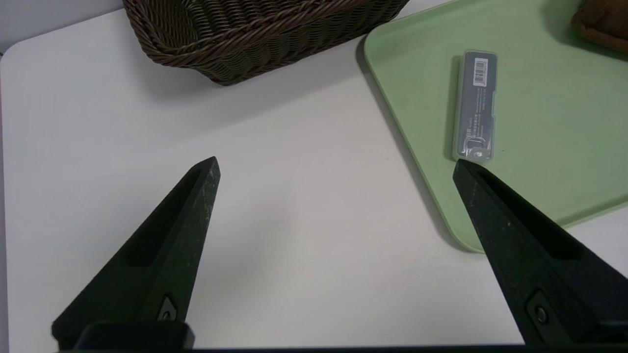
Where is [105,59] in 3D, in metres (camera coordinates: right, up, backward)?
(-0.262, 0.151, -0.394)

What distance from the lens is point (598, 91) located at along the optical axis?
1.060ft

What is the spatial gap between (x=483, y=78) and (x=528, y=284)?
0.300m

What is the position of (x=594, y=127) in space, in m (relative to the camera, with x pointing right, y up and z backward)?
(0.281, 0.051, -0.312)

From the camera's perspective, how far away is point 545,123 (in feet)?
1.044

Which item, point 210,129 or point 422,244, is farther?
point 210,129

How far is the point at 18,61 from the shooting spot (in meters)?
0.405

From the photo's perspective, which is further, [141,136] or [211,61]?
[141,136]

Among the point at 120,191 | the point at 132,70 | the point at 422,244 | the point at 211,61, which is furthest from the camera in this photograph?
the point at 132,70

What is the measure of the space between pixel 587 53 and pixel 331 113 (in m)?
0.284

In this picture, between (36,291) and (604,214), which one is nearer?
(604,214)

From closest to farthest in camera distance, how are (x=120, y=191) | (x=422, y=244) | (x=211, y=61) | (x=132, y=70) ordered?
(x=211, y=61) < (x=422, y=244) < (x=120, y=191) < (x=132, y=70)

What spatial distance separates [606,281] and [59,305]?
407 mm

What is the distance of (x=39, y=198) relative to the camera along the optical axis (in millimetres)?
344

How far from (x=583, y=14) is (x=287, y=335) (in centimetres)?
43.0

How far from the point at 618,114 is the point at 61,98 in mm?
619

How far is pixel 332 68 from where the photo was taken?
0.362 m

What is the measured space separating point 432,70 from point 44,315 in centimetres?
47.0

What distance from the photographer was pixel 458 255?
11.42 inches

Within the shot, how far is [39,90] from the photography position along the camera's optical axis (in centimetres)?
38.9

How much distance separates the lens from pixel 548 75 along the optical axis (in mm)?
333

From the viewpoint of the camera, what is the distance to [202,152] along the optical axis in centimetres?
34.4

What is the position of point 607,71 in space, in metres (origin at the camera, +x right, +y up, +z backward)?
(0.309, 0.113, -0.329)
